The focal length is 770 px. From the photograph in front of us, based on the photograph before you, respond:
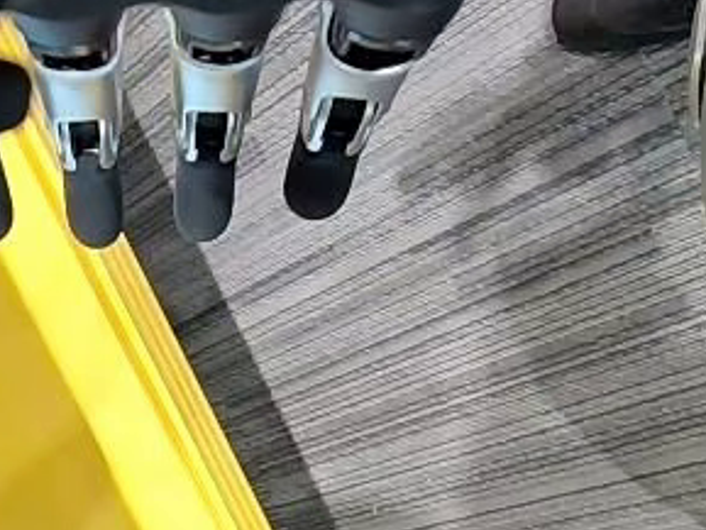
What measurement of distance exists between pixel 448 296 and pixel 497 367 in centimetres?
7.0

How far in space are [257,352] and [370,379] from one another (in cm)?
11.2

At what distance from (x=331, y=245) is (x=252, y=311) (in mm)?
104

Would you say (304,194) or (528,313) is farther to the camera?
(528,313)

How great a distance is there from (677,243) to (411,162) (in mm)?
194

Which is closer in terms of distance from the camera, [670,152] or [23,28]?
[23,28]

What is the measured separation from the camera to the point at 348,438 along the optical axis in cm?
73.5

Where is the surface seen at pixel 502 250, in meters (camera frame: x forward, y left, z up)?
(0.658, -0.111, 0.009)

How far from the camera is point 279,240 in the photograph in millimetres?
715

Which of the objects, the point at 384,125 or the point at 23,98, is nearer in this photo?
the point at 23,98

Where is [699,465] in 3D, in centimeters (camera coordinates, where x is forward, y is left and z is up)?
(64.6, -25.0, -15.3)

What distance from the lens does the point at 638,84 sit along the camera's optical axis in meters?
0.609

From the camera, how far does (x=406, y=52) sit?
134 millimetres

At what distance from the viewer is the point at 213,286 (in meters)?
0.747

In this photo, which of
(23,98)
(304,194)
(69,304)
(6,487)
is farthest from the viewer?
(6,487)

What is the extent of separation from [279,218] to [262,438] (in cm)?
22.5

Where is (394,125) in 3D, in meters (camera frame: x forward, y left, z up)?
(0.663, -0.029, 0.110)

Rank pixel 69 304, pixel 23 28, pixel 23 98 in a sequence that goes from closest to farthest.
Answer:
pixel 23 98
pixel 23 28
pixel 69 304

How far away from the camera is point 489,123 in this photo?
25.25 inches

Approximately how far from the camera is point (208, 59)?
0.146 m

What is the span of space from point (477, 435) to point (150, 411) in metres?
0.291

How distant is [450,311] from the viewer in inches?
26.77

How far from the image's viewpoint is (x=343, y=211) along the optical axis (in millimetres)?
690
